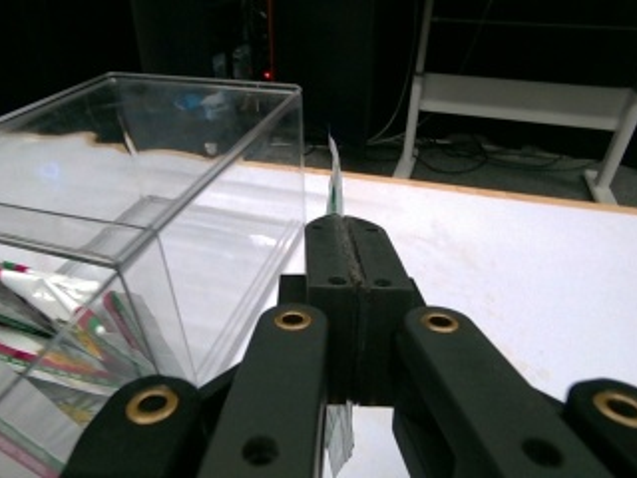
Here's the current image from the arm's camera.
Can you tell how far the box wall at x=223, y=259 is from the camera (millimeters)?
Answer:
215 millimeters from the camera.
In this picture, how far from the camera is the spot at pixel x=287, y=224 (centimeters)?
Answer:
30.5 centimeters, roughly.
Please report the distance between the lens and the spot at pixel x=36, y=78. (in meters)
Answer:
It's 1.236 meters away.
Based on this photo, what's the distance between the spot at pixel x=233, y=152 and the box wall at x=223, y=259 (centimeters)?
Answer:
roughly 5.3 centimeters
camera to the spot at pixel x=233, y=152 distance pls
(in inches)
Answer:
The depth is 8.0 inches.
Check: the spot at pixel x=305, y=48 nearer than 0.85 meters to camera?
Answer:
nope
